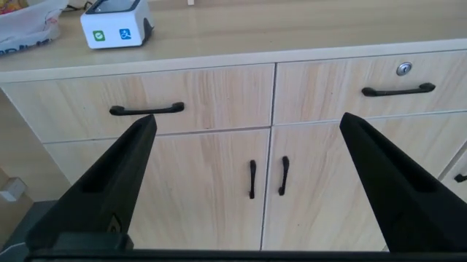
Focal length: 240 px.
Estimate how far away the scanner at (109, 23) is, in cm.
43.2
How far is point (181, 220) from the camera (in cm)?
68.0
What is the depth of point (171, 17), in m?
0.565
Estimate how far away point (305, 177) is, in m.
0.628
